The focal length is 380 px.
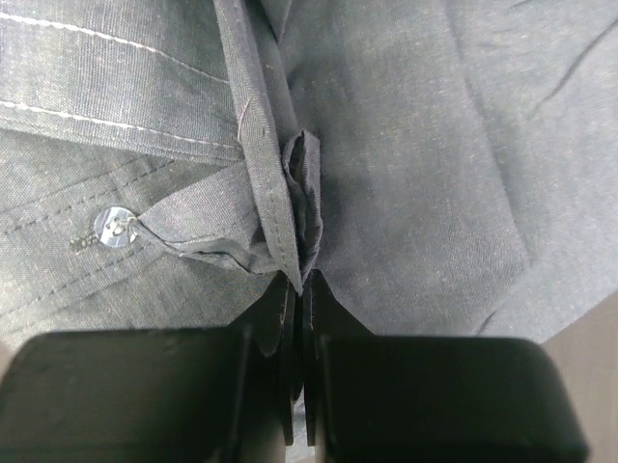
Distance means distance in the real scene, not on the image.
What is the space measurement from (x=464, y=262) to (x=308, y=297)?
0.076 metres

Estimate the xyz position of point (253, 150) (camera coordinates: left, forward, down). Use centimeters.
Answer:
(1.7, 11.4, -2.4)

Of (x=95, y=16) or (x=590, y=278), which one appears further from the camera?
(x=590, y=278)

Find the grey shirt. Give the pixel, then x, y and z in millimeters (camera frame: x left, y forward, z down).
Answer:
[406,145], at (-36, 141, -32)

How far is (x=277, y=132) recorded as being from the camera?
4.93 inches

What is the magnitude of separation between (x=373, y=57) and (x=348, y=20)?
0.015m

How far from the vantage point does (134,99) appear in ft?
0.348

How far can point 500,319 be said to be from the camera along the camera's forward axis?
0.165 metres

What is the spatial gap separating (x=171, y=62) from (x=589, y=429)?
0.255 metres

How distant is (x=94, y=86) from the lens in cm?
10.2

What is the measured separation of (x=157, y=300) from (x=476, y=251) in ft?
0.408

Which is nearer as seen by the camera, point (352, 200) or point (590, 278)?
point (352, 200)

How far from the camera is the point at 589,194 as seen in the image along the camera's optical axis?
0.534 ft

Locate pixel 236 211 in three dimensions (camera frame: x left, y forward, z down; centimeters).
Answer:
(2.4, 12.4, -0.6)

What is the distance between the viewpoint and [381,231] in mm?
148

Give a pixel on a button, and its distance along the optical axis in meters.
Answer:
[117,229], 0.129 meters

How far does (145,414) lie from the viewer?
3.0 centimetres

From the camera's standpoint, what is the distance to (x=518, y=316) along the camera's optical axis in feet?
0.546

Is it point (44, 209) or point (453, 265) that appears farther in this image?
point (453, 265)
